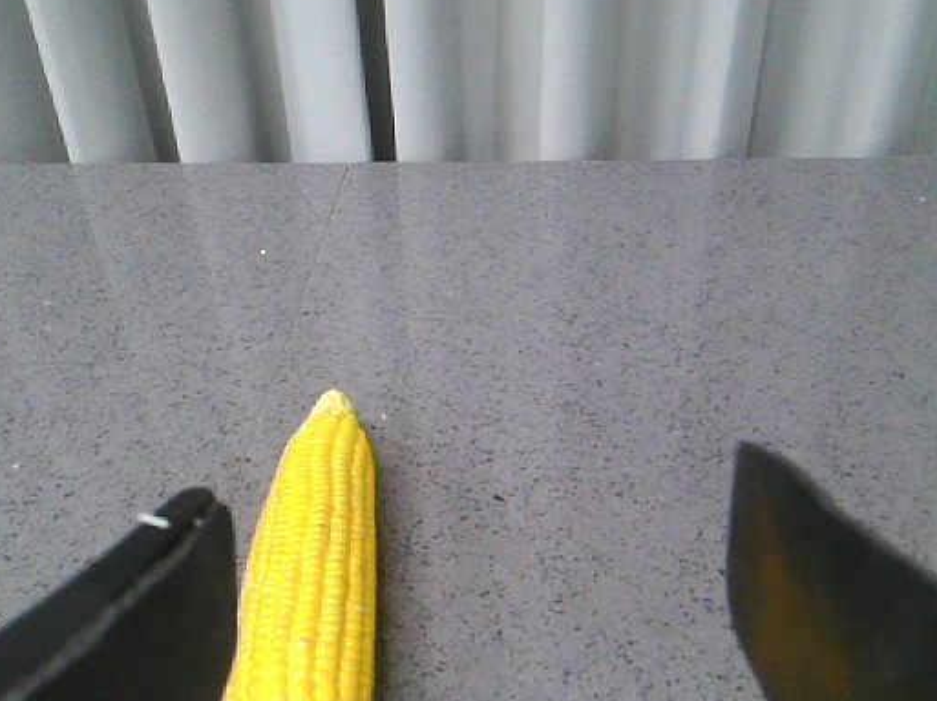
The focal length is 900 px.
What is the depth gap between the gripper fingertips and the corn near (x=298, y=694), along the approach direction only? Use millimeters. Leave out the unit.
123

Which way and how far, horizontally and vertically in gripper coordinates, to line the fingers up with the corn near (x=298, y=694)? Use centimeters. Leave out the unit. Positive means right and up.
(-5.7, -14.4)

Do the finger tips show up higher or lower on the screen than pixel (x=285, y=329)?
lower

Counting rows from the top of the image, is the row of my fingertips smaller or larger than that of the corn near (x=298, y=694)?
smaller

